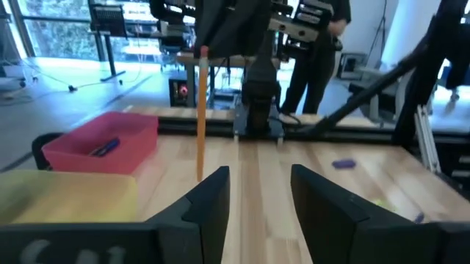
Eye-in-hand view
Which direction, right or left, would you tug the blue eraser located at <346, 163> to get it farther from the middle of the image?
right
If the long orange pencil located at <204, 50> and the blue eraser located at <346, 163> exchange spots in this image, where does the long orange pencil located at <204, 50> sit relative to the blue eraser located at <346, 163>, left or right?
right
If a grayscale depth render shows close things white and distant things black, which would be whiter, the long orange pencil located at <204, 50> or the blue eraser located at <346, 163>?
the long orange pencil
